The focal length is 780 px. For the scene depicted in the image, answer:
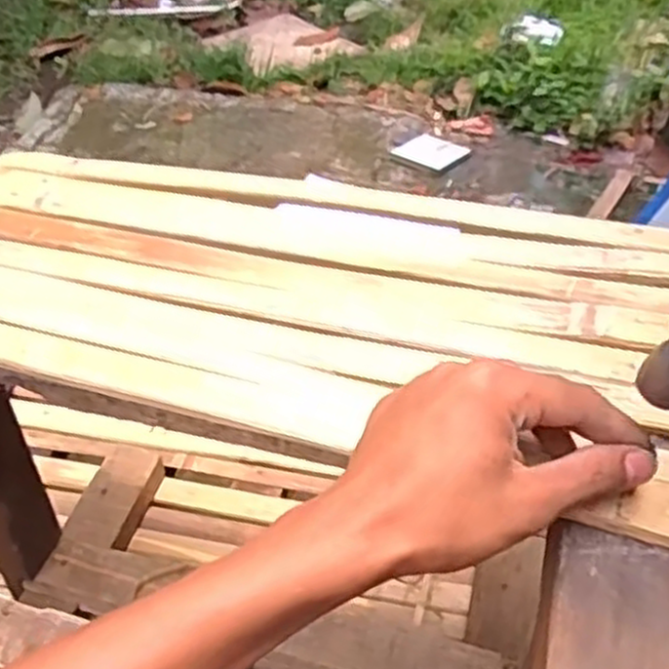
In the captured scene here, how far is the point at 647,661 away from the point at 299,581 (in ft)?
0.45

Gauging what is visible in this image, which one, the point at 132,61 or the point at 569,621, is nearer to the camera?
the point at 569,621

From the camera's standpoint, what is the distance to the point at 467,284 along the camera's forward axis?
47.9 cm

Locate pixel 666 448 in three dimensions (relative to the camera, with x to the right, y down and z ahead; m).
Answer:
(0.155, 0.057, 0.388)

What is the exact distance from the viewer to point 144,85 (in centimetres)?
237.6

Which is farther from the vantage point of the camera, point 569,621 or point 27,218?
point 27,218

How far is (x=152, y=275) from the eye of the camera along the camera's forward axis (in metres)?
0.47

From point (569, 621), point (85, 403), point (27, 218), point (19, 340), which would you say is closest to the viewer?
point (569, 621)

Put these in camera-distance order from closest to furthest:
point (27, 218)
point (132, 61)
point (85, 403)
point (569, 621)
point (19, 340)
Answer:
point (569, 621)
point (19, 340)
point (85, 403)
point (27, 218)
point (132, 61)

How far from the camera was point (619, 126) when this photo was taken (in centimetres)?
223.3

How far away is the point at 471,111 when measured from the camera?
224.9cm

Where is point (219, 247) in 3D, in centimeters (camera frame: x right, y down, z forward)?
(-7.5, -5.3, 50.2)

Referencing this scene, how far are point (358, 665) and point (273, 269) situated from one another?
33.5cm

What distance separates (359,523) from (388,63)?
2321 mm

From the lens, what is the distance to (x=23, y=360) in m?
0.41

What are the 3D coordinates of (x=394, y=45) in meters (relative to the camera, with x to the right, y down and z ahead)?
(0.157, -0.842, 2.539)

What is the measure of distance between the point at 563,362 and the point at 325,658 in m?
0.33

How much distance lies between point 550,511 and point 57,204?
15.51 inches

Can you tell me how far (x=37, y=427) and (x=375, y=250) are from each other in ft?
1.83

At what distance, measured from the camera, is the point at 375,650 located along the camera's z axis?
0.62m

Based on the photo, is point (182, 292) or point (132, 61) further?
point (132, 61)

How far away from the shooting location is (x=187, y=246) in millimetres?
497

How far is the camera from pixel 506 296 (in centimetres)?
46.5
